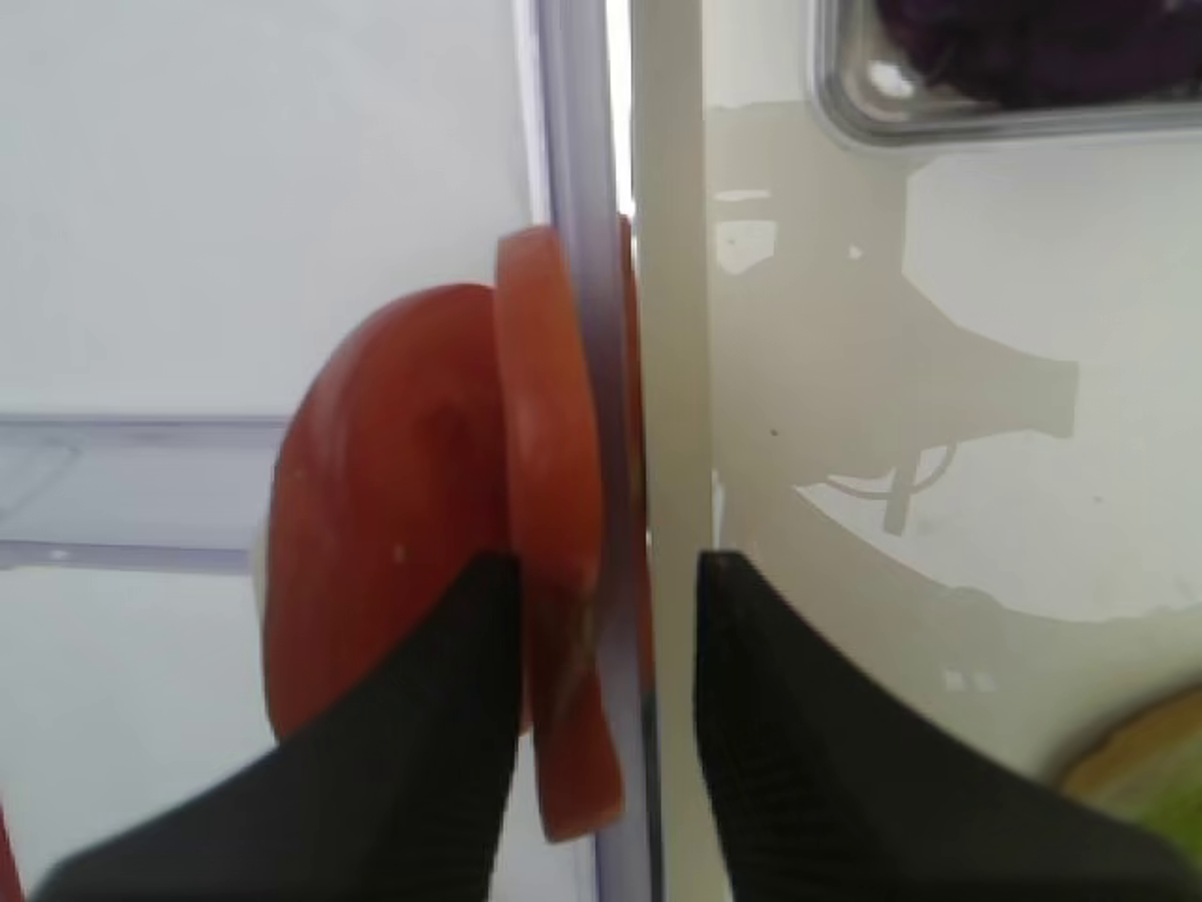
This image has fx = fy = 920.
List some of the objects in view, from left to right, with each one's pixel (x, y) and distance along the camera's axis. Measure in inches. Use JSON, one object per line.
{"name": "clear plastic container", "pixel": [200, 200], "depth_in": 7.2}
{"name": "clear plastic container", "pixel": [864, 91], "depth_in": 5.8}
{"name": "purple eggplant", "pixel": [1007, 53], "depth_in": 4.6}

